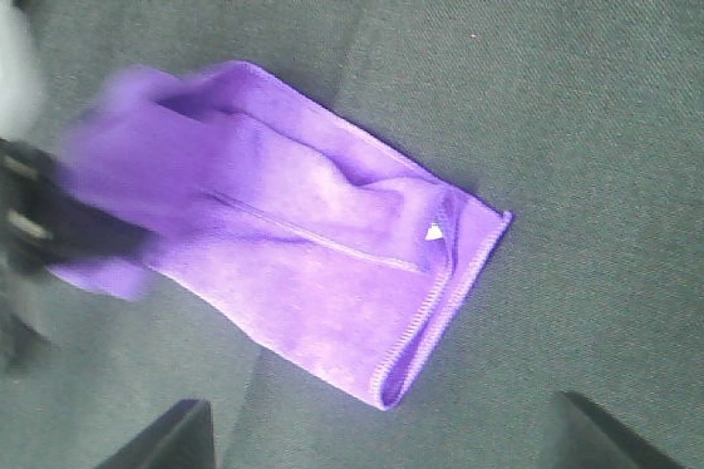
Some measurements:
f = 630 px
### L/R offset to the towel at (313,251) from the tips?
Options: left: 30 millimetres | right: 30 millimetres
left: 30 millimetres

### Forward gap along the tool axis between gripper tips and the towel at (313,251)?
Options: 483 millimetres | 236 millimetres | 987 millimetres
236 millimetres

